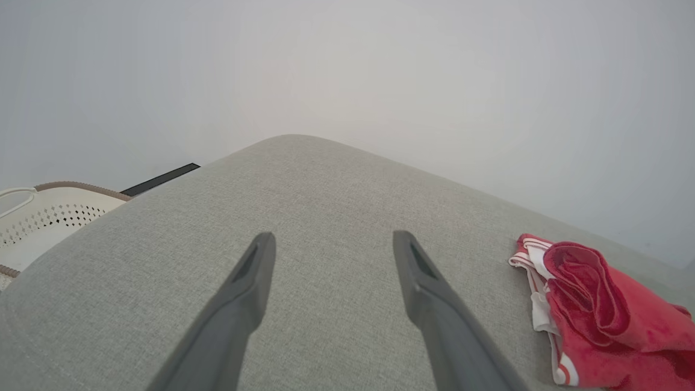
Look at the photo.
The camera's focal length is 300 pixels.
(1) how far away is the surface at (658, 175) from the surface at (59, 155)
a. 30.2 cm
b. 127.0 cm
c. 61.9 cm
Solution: b. 127.0 cm
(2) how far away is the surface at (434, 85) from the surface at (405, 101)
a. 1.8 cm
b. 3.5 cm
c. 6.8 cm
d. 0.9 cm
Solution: c. 6.8 cm
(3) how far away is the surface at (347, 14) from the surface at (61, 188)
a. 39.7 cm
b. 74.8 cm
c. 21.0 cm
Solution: b. 74.8 cm
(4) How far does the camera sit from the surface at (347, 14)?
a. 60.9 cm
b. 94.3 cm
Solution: a. 60.9 cm
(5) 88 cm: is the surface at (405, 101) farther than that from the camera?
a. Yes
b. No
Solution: b. No
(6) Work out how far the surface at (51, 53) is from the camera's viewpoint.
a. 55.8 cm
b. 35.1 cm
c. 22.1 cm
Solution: a. 55.8 cm
